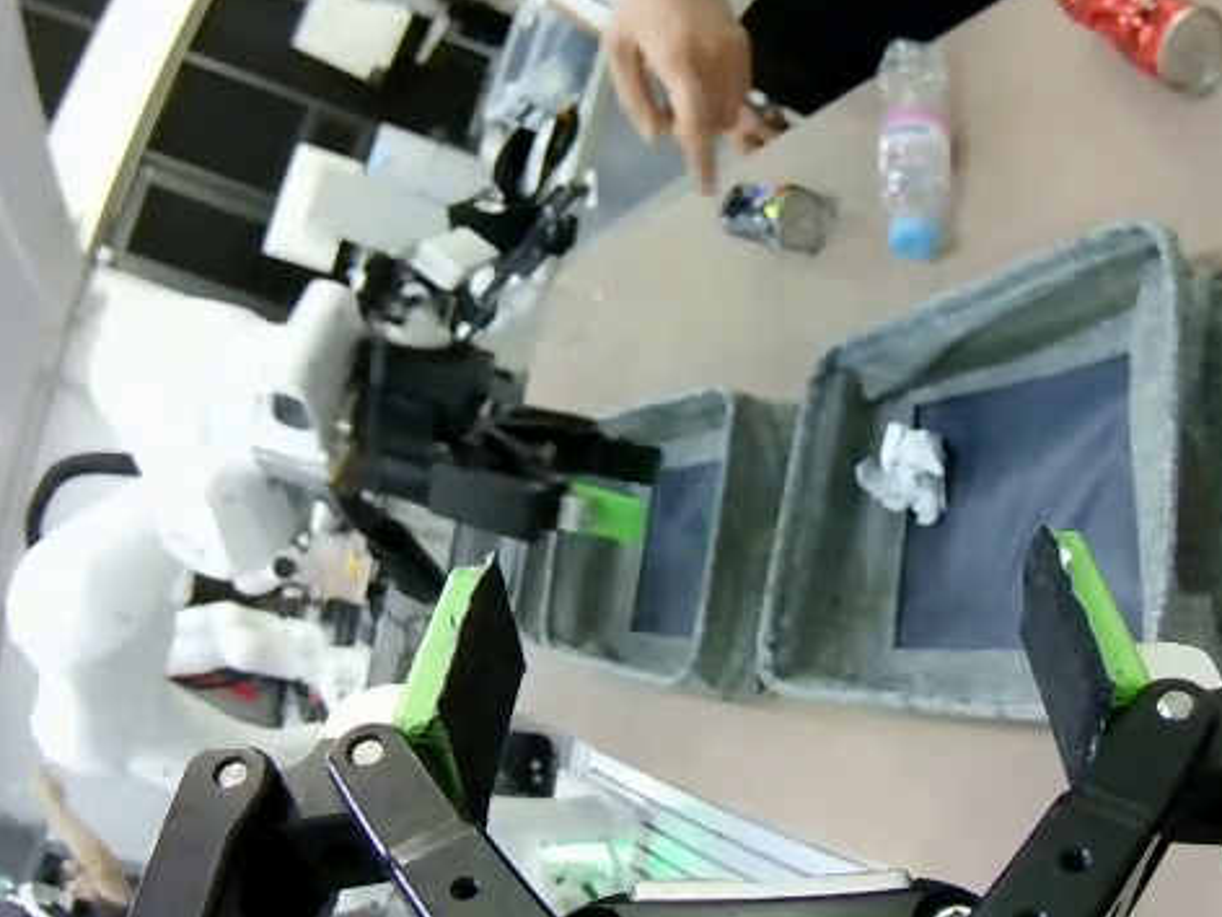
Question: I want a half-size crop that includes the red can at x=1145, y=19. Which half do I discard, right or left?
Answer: Left.

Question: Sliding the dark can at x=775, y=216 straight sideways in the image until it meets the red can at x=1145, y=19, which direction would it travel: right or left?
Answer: Right.

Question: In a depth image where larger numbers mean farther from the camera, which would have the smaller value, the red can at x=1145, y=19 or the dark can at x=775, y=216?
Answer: The red can.

